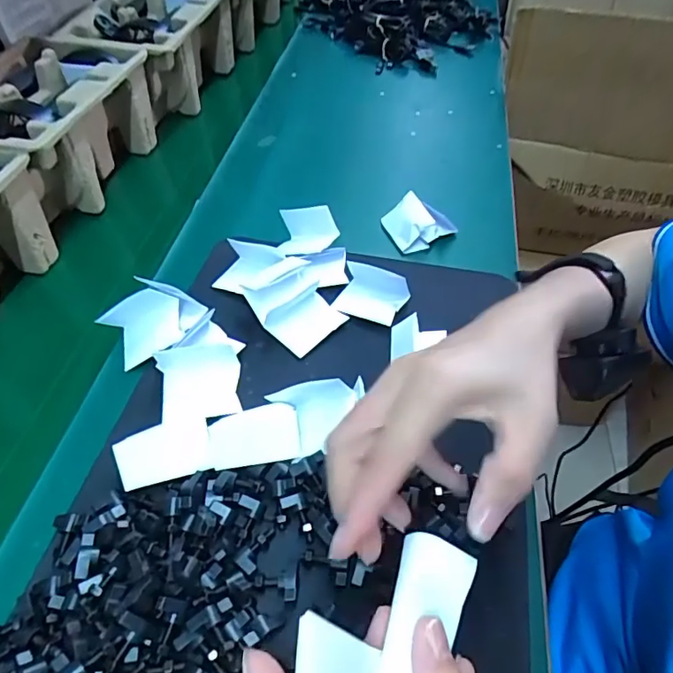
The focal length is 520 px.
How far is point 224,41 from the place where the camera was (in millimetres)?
772

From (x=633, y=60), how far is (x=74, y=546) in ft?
2.696

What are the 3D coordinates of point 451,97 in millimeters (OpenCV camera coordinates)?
(164, -338, 734)

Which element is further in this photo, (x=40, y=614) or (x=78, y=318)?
(x=78, y=318)

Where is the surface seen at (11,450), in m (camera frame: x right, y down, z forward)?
(-0.285, 0.101, 0.464)

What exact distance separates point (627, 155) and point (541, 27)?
227 mm

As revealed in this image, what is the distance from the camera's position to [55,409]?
516mm

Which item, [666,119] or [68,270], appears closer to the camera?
[68,270]

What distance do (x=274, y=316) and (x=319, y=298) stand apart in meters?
0.045

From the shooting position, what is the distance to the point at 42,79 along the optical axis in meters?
0.581

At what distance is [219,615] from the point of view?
0.956 feet

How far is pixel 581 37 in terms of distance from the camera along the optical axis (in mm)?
661

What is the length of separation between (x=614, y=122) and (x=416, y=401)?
708 mm

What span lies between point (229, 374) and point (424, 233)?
248 millimetres

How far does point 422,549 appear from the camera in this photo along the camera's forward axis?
0.215 metres

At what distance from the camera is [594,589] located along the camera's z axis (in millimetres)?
385

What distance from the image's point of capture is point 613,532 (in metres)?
0.415

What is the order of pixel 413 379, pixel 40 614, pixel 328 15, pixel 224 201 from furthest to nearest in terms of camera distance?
pixel 328 15 > pixel 224 201 > pixel 40 614 > pixel 413 379

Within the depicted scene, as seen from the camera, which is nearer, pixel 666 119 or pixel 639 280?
pixel 639 280

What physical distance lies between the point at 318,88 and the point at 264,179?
0.662 feet

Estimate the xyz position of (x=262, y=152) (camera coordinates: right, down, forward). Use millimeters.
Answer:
(-92, -229, 654)

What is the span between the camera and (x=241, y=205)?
62.3 cm

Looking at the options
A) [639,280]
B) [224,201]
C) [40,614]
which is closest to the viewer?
[40,614]
